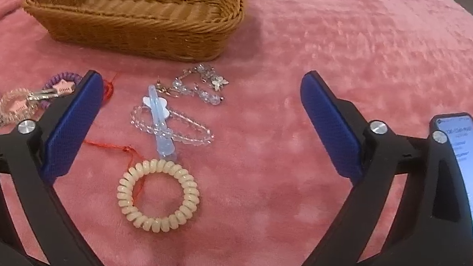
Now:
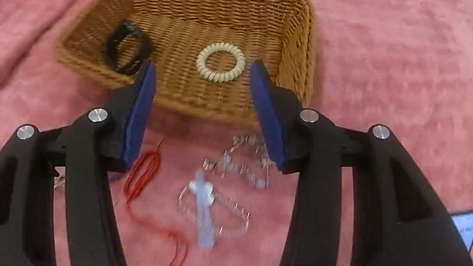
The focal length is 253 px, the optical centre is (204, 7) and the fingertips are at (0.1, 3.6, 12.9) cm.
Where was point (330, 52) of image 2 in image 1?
[265, 16]
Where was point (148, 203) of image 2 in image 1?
[101, 126]
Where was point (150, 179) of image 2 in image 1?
[103, 106]
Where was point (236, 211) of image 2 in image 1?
[194, 124]
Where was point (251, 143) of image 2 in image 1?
[200, 70]
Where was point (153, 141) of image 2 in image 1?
[107, 77]
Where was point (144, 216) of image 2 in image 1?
[97, 138]
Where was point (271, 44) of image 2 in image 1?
[211, 11]
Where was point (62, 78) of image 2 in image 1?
[22, 41]
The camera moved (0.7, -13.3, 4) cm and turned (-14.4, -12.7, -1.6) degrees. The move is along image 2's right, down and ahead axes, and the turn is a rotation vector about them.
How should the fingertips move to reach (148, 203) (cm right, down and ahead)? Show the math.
In image 1: (101, 126)
Lens distortion: too large to triangulate
Depth by eye: about 17.7 cm
Right of the camera: about -5.2 cm
Down from the camera: about 18.1 cm
Offset = (right, down, depth) - fingertips = (-5.2, 18.1, 17.7) - (0.1, 3.6, 12.9) = (-5.3, 14.5, 4.8) cm
Between the fingers? no
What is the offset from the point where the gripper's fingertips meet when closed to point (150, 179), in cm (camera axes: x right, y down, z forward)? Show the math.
In image 1: (103, 106)
Lens distortion: too large to triangulate
Depth by eye: about 19.7 cm
Right of the camera: about -5.2 cm
Down from the camera: about 16.5 cm
Offset = (right, down, depth) - fingertips = (-5.2, 16.5, 19.7) - (0.1, 3.6, 12.9) = (-5.3, 12.9, 6.8) cm
Between the fingers? no
